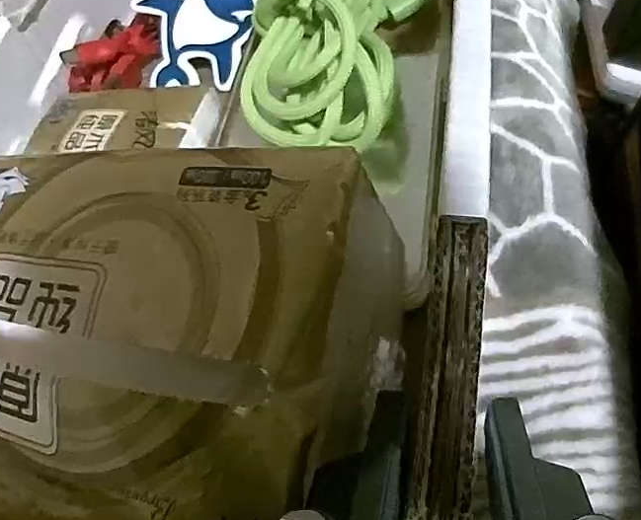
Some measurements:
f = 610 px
1. Is the camera closer to the white cardboard box at (471, 73) than to the shark sticker at (200, 19)?
[1] No
[2] Yes
2
2. Now determine: the surface at (153, 81) or the gold tissue pack at (116, 310), which is farther from the camera?
[1] the surface at (153, 81)
[2] the gold tissue pack at (116, 310)
1
3. How far away from the viewer does the surface at (115, 124) sit?
[1] 11.6 centimeters
[2] 19.4 centimeters
2
4. Camera-to-surface at (310, 369) range?
[1] 9.8 centimeters
[2] 6.4 centimeters
1
5. Give me the depth of the surface at (22, 69).
[1] 13.5 centimeters
[2] 21.1 centimeters
2
6. Looking at this photo, what's the depth of the surface at (395, 13)?
[1] 20.9 centimeters
[2] 8.3 centimeters
[3] 33.2 centimeters
[4] 13.1 centimeters
1
7. What's the depth to the surface at (571, 319)?
[1] 30.5 centimeters
[2] 15.3 centimeters
[3] 60.5 centimeters
[4] 7.7 centimeters
2
